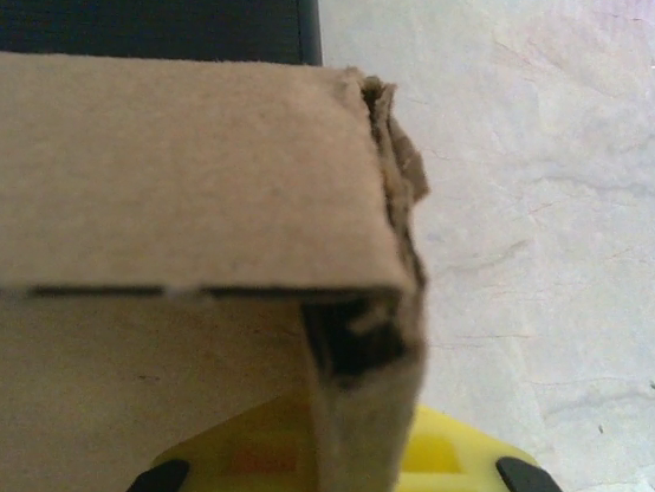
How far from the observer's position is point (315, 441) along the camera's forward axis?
6.9cm

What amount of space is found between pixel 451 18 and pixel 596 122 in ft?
0.484

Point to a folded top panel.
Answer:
(161, 174)

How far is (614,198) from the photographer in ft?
1.214

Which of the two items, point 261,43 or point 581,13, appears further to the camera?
point 581,13

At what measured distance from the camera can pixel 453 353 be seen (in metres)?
0.322

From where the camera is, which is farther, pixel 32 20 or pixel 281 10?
pixel 281 10

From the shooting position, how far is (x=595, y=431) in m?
0.346

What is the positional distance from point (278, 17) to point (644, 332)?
36.0 cm

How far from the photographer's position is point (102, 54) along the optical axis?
21.9 cm

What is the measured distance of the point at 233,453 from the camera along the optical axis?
6.9 cm

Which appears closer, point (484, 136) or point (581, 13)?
point (484, 136)

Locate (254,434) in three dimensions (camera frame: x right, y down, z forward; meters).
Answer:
(-0.011, 0.029, 0.072)

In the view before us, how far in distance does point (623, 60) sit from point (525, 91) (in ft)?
0.354

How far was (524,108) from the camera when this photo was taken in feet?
1.165

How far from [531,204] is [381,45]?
0.534 feet

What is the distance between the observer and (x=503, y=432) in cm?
32.7

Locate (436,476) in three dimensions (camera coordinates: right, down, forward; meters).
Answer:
(0.014, 0.030, 0.061)
